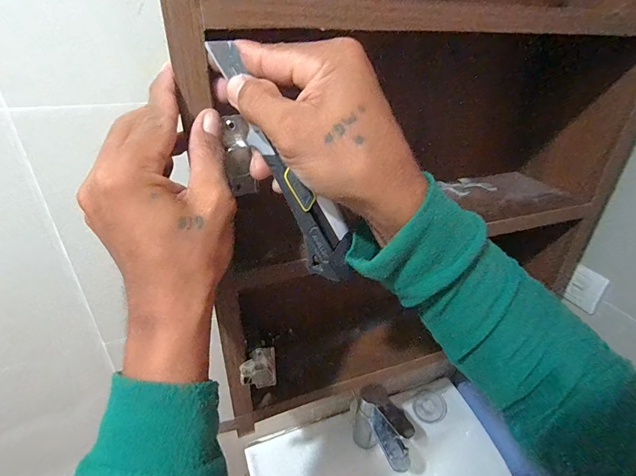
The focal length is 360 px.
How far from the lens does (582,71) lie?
394 mm

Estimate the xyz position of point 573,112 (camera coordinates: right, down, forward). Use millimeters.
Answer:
(307, -151, 431)

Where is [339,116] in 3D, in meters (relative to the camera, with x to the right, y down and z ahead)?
(0.012, -0.067, 0.196)

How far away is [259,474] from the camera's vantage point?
25.24 inches

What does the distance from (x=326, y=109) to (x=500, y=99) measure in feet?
1.296

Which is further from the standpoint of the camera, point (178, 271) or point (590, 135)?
point (590, 135)

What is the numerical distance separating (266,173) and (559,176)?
1.464ft

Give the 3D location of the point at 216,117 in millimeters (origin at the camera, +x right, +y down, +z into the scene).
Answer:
(-71, -85, 251)

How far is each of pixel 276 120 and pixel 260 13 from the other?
0.289ft

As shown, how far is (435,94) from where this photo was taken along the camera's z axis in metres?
0.541

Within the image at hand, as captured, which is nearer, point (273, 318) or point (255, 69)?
point (255, 69)

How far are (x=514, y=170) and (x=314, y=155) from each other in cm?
44.8

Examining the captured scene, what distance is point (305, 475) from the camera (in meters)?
0.657

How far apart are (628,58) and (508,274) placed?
0.982 ft

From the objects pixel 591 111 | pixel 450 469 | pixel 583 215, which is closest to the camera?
pixel 591 111

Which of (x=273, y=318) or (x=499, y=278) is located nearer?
(x=499, y=278)

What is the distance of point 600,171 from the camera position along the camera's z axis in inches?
18.00

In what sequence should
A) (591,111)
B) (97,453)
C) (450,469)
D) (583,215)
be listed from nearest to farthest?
(97,453) < (591,111) < (583,215) < (450,469)

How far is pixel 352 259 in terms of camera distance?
0.249 meters

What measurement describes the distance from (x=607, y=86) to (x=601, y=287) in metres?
0.304

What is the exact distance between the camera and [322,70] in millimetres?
202

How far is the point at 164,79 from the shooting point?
0.230 m

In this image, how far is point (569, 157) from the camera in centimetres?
47.1
